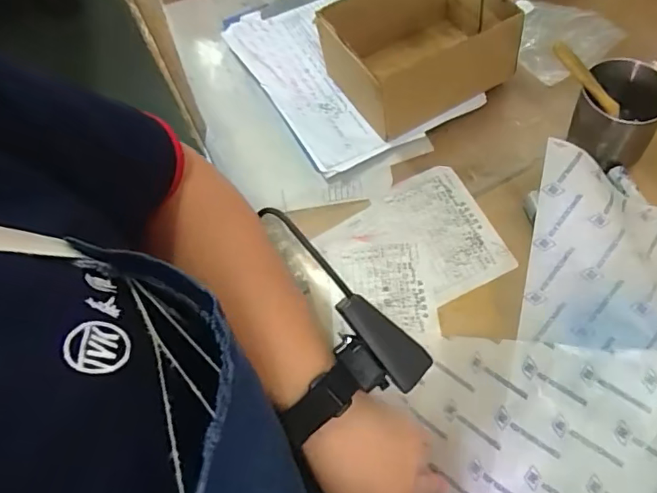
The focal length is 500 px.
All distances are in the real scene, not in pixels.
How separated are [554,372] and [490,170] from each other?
9.75 inches

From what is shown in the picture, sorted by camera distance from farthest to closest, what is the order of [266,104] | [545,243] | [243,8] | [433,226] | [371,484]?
[243,8] > [266,104] > [433,226] > [545,243] > [371,484]

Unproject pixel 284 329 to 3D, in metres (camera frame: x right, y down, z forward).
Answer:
(-0.026, 0.054, 0.345)

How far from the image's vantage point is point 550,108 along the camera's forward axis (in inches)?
22.11

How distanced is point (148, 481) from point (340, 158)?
1.419 feet

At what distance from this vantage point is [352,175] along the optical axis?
0.563 metres

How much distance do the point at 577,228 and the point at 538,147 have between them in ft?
0.600

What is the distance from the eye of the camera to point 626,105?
0.495m

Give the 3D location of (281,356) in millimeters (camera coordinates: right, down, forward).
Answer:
(-27, 70, 336)

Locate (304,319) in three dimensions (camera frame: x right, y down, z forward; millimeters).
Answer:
(-13, 49, 349)

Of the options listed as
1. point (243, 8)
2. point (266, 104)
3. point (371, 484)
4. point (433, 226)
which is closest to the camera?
point (371, 484)

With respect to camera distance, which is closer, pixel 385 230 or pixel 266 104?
pixel 385 230

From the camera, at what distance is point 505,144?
1.805 feet

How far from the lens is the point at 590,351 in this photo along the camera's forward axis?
0.367 meters

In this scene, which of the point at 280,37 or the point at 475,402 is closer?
the point at 475,402

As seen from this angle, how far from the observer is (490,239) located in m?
0.499

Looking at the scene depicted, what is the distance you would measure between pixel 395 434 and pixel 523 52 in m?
0.497

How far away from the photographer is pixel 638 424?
0.345m

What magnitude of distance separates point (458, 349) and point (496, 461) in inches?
3.72

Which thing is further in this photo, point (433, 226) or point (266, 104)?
point (266, 104)

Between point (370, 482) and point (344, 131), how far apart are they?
15.36 inches

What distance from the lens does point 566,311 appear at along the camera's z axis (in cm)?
38.1

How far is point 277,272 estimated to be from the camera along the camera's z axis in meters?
0.361
